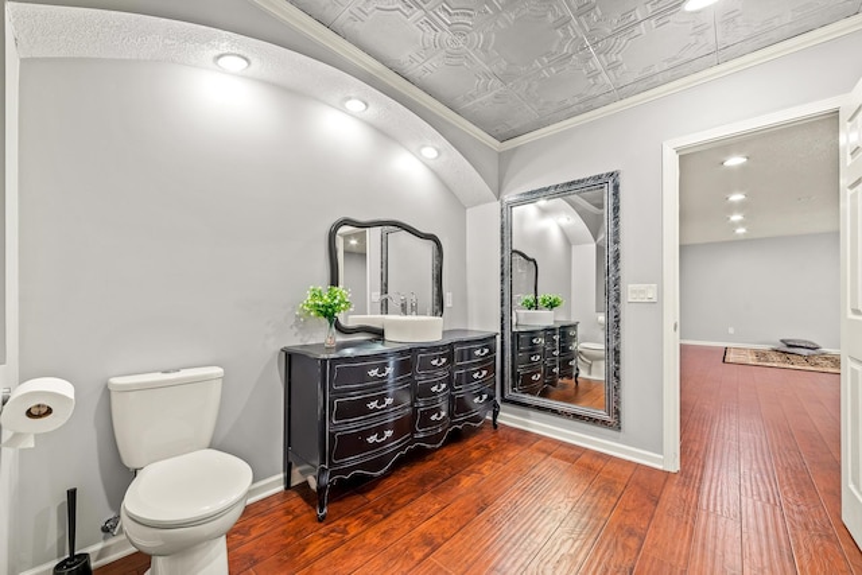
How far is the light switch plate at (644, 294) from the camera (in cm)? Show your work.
Edge pixels: (626, 293), (657, 293)
Real size ~ 21.4 cm
Size in pixels = 657 - 626 = 31 px
Focal length ~ 360 px
Distance from the camera = focal length * real size / size in pixels = 360 * 21.4 / 31 = 248.5 cm
